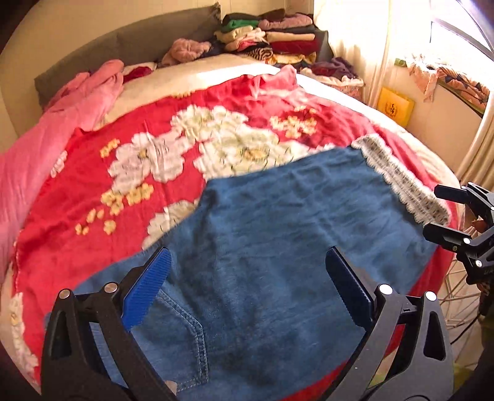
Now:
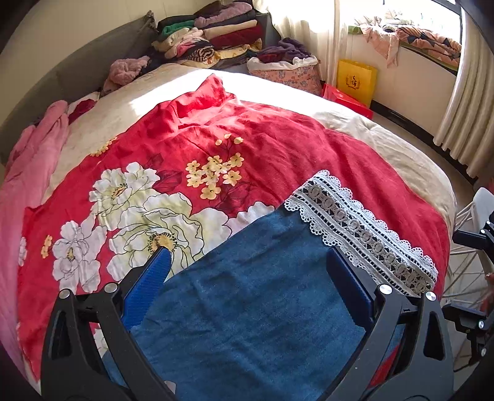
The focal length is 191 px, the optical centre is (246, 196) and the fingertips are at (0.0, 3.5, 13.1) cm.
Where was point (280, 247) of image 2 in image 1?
[350, 165]
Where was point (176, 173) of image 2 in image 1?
[262, 119]
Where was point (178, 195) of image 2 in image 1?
[267, 130]
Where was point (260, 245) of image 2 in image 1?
[338, 159]
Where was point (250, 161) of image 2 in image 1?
[322, 124]
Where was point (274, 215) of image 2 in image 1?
[345, 148]
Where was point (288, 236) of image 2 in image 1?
[355, 160]
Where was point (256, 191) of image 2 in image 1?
[328, 138]
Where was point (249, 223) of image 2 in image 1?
[327, 150]
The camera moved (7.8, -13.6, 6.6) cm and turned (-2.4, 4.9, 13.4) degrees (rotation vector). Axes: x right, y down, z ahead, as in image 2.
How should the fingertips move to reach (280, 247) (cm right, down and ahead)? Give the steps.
In image 1: (350, 165)
Lens distortion: too large to triangulate
Depth by eye ≈ 18.1 cm
Right of the camera ≈ 3.4 cm
Down from the camera ≈ 5.0 cm
From the fingertips = (right, down, depth) − fingertips = (3.4, 5.0, 18.1) − (0.0, 3.5, 13.1) = (3.4, 1.5, 5.0) cm
If I closed now, would that point be between the fingertips? no
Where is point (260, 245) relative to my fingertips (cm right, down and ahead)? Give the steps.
In image 1: (338, 159)
Lens distortion: too large to triangulate
Depth by eye ≈ 18.2 cm
Right of the camera = (x − centre x) × depth ÷ focal length = (260 − 246) × 18.2 ÷ 191 = 1.3 cm
Down from the camera = (y − centre y) × depth ÷ focal length = (245 − 196) × 18.2 ÷ 191 = 4.7 cm
From the fingertips = (right, down, depth) − fingertips = (1.3, 4.7, 18.2) − (0.0, 3.5, 13.1) = (1.3, 1.2, 5.1) cm
If I closed now, would that point be between the fingertips? no
